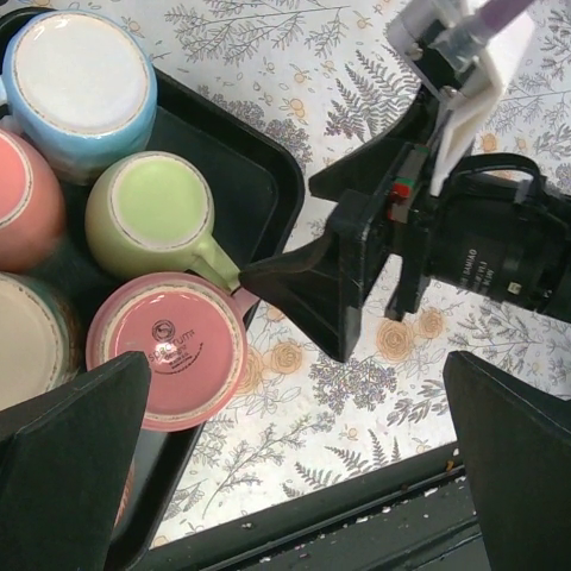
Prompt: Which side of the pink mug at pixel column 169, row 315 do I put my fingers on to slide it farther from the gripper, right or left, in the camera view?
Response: right

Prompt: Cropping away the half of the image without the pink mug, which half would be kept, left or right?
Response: left

